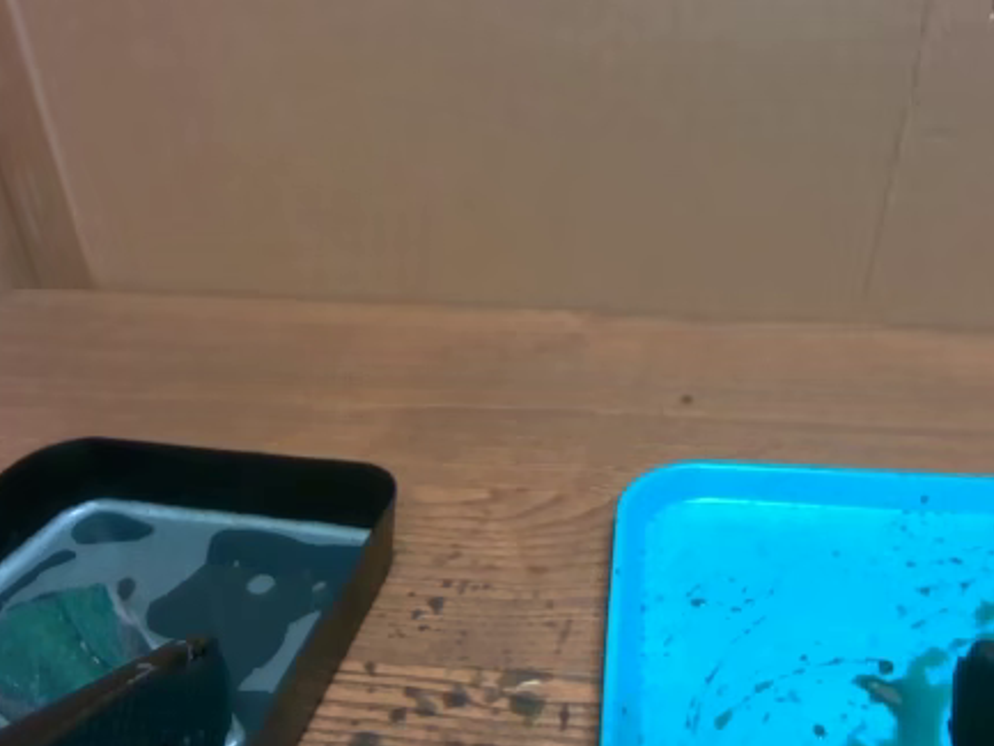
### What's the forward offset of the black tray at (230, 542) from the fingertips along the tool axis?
About 21.9 centimeters

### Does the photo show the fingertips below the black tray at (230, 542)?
Yes

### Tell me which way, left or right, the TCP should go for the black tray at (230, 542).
Left

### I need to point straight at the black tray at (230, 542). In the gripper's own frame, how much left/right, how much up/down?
Left by 17.2 centimeters, down by 14.0 centimeters

